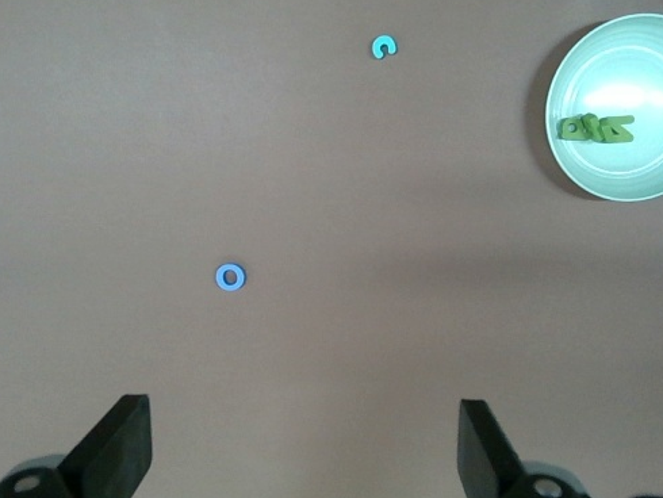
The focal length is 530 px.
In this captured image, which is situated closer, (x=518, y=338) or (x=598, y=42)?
(x=598, y=42)

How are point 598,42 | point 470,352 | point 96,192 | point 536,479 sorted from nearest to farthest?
1. point 536,479
2. point 598,42
3. point 96,192
4. point 470,352

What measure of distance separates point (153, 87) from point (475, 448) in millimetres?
550

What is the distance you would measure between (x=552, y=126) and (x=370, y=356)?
33.9cm

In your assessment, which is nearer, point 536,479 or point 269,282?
point 536,479

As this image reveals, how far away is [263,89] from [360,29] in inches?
4.93

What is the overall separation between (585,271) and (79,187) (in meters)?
0.599

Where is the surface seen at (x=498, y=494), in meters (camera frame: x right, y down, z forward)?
(0.036, 0.053, 0.114)

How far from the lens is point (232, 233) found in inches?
24.04

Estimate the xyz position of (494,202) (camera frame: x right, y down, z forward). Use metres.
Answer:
(0.188, -0.054, 0.600)

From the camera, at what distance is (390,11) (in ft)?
1.816

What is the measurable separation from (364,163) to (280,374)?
276 mm

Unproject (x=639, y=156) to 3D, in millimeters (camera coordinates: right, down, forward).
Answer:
(348, -105, 581)

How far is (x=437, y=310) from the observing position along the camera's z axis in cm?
63.0

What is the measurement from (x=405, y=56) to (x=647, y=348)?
459 mm

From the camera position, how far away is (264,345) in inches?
25.25

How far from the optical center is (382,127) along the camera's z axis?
22.92 inches

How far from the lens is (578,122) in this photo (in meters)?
0.568

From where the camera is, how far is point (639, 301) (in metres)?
0.626

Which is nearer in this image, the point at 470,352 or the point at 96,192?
the point at 96,192

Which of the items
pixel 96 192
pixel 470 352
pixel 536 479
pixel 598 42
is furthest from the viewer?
pixel 470 352

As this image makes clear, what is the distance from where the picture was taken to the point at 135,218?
60.7 centimetres

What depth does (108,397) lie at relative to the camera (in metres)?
0.659
